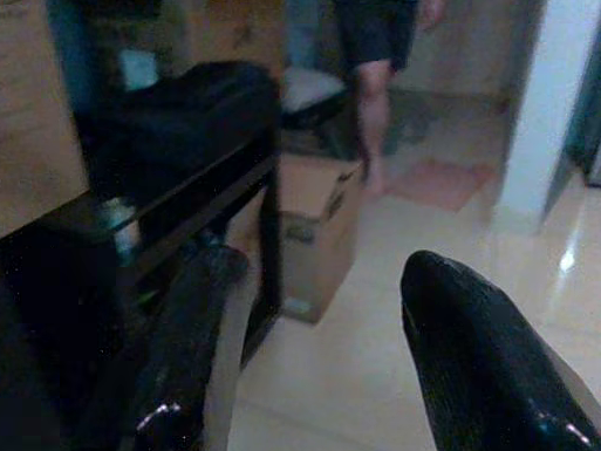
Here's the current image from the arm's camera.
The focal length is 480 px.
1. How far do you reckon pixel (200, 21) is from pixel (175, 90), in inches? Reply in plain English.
The real-world distance between pixel (200, 21) and pixel (175, 90) is approximately 10.6in.
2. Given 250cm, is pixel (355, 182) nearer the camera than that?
yes
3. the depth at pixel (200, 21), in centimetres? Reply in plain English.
Pixel (200, 21) sits 103.0cm from the camera.
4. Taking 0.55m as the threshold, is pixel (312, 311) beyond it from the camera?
yes
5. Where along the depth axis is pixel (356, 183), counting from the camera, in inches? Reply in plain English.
The camera is separated from pixel (356, 183) by 50.4in.
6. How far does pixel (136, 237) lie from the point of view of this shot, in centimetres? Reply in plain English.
Pixel (136, 237) has a depth from the camera of 70.9cm.
